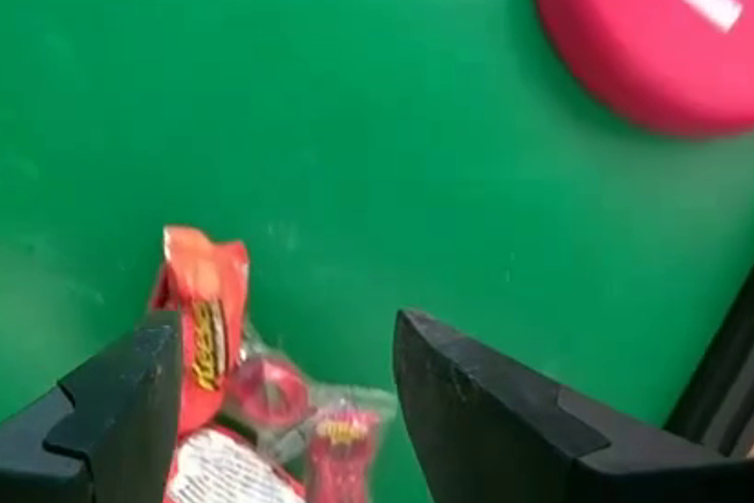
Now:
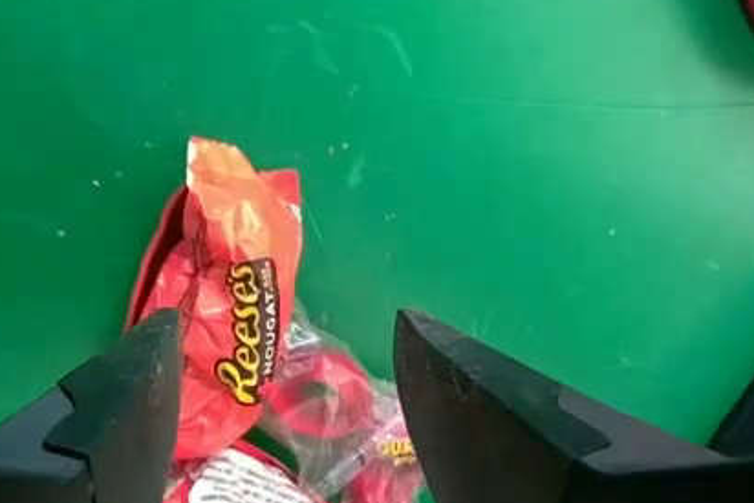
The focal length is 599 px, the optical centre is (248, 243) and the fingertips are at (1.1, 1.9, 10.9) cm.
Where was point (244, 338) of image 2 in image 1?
[202, 346]
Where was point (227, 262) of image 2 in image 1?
[191, 303]
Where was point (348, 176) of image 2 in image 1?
[287, 243]
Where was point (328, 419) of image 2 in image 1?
[272, 406]
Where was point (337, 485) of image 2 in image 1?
[287, 456]
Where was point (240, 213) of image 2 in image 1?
[195, 266]
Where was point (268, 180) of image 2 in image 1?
[223, 249]
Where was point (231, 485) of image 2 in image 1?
[209, 453]
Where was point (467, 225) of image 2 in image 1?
[383, 268]
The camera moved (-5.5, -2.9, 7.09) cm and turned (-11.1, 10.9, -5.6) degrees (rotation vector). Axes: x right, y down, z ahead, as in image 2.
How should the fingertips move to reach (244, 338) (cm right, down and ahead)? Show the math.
Match in image 1: (202, 346)
Lens distortion: small
Corrected for the turn = (202, 346) rotated by (11.1, -10.9, 5.6) degrees = (81, 220)
Disparity in x = 81 - 244 = -163 px
Pixels from centre = 81 - 248 = -167 px
Depth = (focal length * move right - pixels from centre * move ahead) / disparity = (599 * (-5.5) - (-167) * 7.09) / (-163) = (-3294.5 - (-1184.03)) / (-163) = -2110.47 / (-163) = 12.9 cm
Right of the camera = (x - centre x) * depth / focal length = (244 - 248) * 12.9 / 599 = -0.1 cm
Down from the camera = (y - centre y) * depth / focal length = (338 - 243) * 12.9 / 599 = 2.0 cm
From the fingertips = (right, down, depth) - fingertips = (-0.1, 2.0, 12.9) - (1.1, 1.9, 10.9) = (-1.2, 0.1, 2.0) cm
Is that point where the fingertips would close? no
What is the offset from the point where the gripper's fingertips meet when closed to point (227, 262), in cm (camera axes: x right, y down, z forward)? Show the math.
Match in image 1: (191, 303)
Lens distortion: small
Corrected for the turn = (191, 303) rotated by (11.1, -10.9, 5.6) degrees = (72, 175)
Disparity in x = 72 - 227 = -155 px
Pixels from centre = 72 - 248 = -176 px
Depth = (focal length * move right - pixels from centre * move ahead) / disparity = (599 * (-5.5) - (-176) * 7.09) / (-155) = (-3294.5 - (-1247.84)) / (-155) = -2046.66 / (-155) = 13.2 cm
Right of the camera = (x - centre x) * depth / focal length = (227 - 248) * 13.2 / 599 = -0.5 cm
Down from the camera = (y - centre y) * depth / focal length = (262 - 243) * 13.2 / 599 = 0.4 cm
From the fingertips = (right, down, depth) - fingertips = (-0.5, 0.4, 13.2) - (1.1, 1.9, 10.9) = (-1.6, -1.5, 2.3) cm
Is that point where the fingertips would close? no
